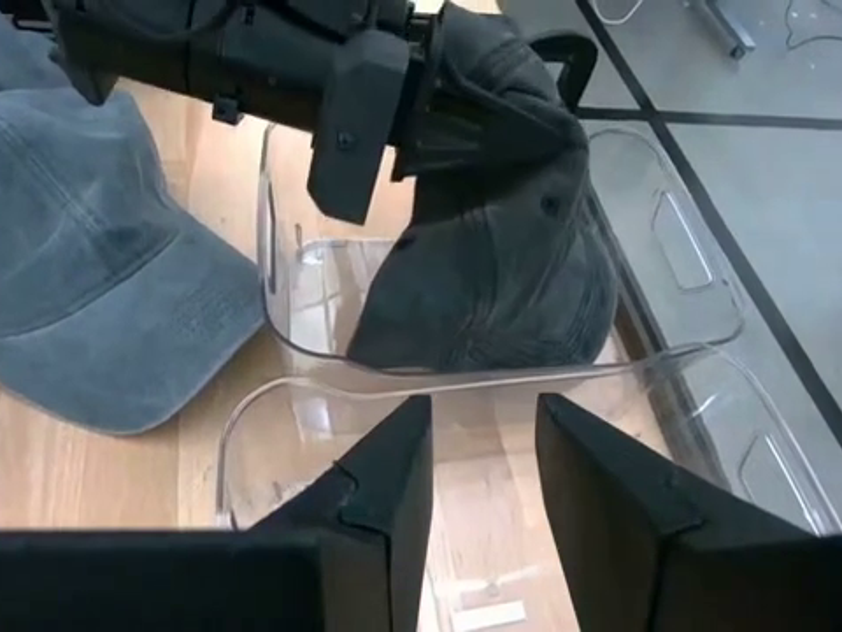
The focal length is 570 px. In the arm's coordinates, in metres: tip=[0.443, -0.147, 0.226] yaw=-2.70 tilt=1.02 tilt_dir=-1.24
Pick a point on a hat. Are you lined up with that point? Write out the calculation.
Hat: at (42, 264)
Going straight down, the gripper lands at: (372, 619)
Error right in the image ≈ -0.191 m
Error up in the image ≈ 0.151 m
Image right, in the arm's axes = (cos(yaw), sin(yaw)) = (cos(-2.70), sin(-2.70)) = (-0.904, -0.427)
Image up, in the arm's axes = (-sin(yaw), cos(yaw)) = (0.427, -0.904)
Move = error right × image right + error up × image up = -0.191 × (-0.904, -0.427) + 0.151 × (0.427, -0.904) = (0.237, -0.055) m
Target = tip + move = (0.443, -0.147) + (0.237, -0.055) = (0.680, -0.202) m
Distance to move = √(0.237² + (-0.055)²) = 0.243 m
Lined up (within 0.02 m)? 0.243 ≥ 0.02, so no
